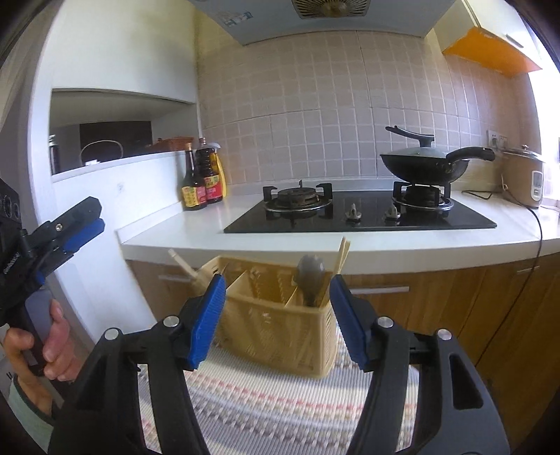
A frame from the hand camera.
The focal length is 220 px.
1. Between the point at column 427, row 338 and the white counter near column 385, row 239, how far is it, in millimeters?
343mm
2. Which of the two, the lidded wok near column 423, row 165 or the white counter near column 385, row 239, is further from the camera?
the lidded wok
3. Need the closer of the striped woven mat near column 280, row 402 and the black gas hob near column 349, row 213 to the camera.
the striped woven mat
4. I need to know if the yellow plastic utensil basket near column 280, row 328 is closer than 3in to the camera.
no
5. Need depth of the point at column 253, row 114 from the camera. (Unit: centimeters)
85.4cm
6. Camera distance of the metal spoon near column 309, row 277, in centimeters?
23.7cm
